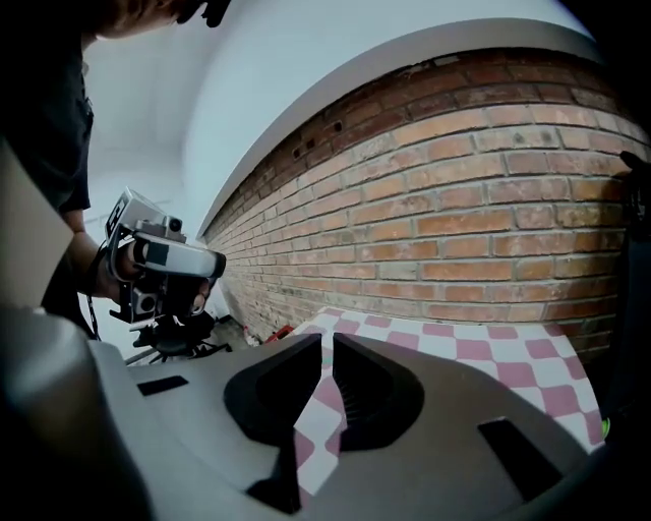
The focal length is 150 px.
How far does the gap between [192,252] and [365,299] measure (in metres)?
0.496

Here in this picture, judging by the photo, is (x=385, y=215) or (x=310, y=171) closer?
(x=385, y=215)

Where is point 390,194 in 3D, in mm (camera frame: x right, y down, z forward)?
(172, -169, 370)

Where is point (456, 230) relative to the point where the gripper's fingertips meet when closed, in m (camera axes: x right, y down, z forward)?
(0.315, -0.119, 0.186)

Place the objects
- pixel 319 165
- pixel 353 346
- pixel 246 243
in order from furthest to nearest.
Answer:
pixel 246 243 → pixel 319 165 → pixel 353 346

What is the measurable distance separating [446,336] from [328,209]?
0.513 metres

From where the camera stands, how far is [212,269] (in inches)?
4.53

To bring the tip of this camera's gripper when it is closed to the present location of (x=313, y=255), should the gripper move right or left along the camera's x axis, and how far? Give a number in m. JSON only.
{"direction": "left", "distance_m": 0.036}

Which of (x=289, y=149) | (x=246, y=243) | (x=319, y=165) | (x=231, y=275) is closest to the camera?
(x=319, y=165)

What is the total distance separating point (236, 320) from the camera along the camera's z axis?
82.06 inches

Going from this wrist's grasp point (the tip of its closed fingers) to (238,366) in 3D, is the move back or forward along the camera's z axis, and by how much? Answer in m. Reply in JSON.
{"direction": "back", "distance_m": 0.051}

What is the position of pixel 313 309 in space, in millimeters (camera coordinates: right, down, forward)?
(-51, 244, 712)

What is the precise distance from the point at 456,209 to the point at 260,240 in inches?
34.74

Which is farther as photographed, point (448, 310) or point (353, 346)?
point (448, 310)

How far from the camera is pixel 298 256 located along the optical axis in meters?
0.676

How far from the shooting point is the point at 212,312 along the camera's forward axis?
210.2cm

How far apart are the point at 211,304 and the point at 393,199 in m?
2.797

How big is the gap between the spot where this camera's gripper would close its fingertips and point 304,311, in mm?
707

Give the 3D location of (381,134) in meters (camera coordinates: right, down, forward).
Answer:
(0.152, -0.328, 0.329)

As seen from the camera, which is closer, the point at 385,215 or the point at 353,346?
the point at 353,346

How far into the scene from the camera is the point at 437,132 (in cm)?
24.8

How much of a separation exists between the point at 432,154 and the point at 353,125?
23.9 centimetres

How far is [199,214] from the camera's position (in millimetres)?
1250

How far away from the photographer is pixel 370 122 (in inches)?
13.07

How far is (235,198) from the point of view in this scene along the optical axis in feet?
3.115

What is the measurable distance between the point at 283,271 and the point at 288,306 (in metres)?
0.229

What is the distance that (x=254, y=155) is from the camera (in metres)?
0.523
